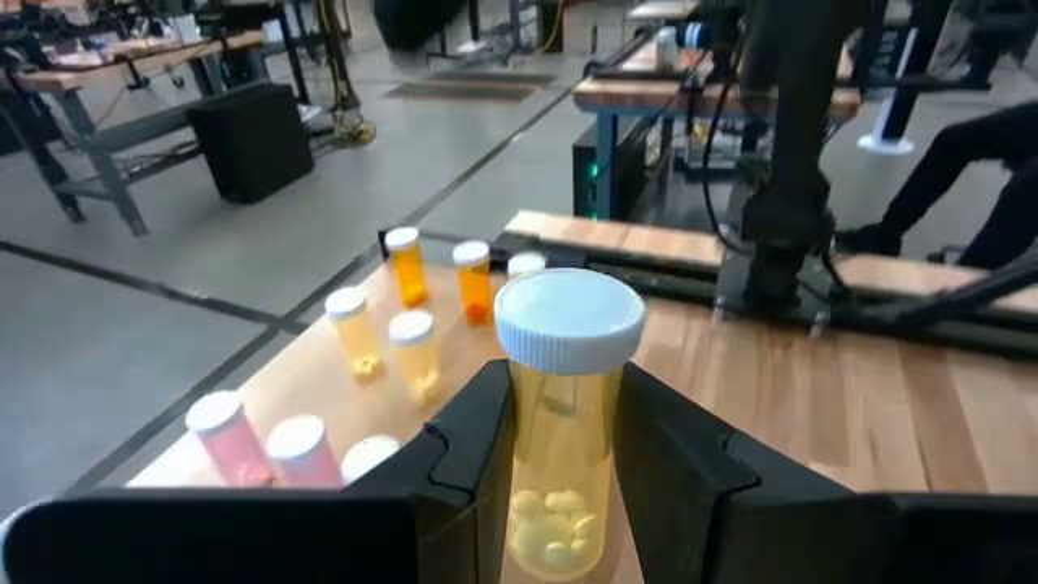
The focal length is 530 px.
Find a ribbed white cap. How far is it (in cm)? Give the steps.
Pixel: (568, 310)
Edges: (495, 322), (643, 322)
Size in pixels = 643 − 495 = 148 px
True size ≈ 2.6 cm
Depth = focal length × true size ÷ size in pixels = 530 × 2.6 ÷ 148 = 9.3 cm
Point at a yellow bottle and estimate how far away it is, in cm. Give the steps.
Pixel: (347, 300)
Edges: (342, 290), (365, 379)
Size in pixels = √((365 − 342)² + (379 − 290)²) = 92 px
True size ≈ 6.6 cm
Depth = focal length × true size ÷ size in pixels = 530 × 6.6 ÷ 92 = 38.0 cm
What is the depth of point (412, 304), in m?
0.445
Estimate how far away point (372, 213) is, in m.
2.886
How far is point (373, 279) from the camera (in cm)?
48.9
